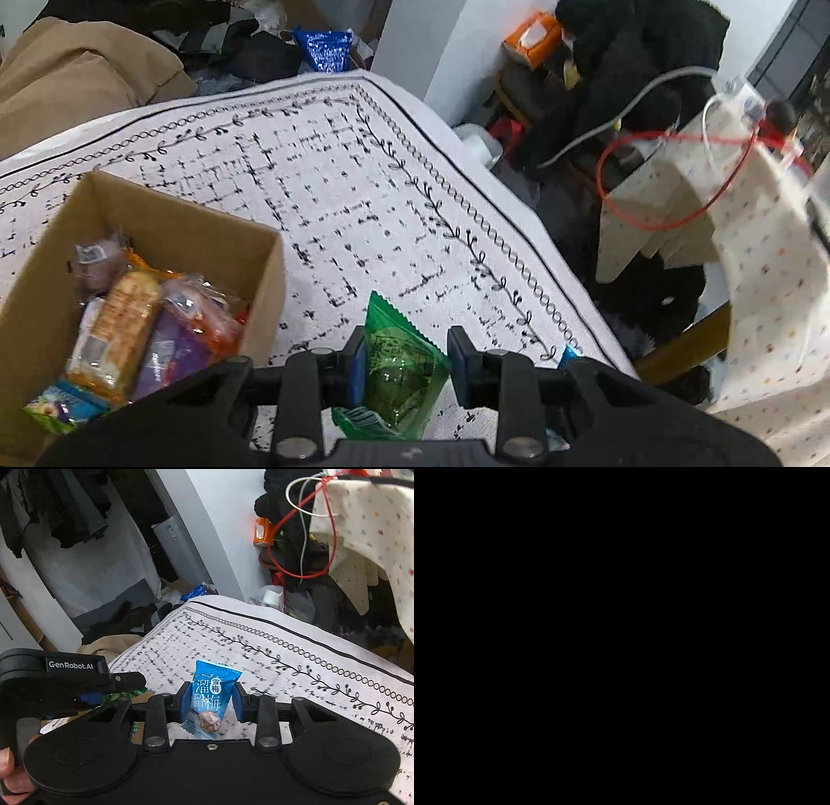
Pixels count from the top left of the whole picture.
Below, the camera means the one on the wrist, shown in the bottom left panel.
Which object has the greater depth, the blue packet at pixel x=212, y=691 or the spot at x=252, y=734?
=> The spot at x=252, y=734.
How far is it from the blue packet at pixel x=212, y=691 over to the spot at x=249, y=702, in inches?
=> 1.6 inches
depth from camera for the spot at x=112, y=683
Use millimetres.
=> 128 millimetres or so.
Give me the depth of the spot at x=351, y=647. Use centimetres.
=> About 25.6 centimetres.
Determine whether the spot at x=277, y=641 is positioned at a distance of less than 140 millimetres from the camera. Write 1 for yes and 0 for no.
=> 0
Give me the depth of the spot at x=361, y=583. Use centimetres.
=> 47.0 centimetres, roughly.
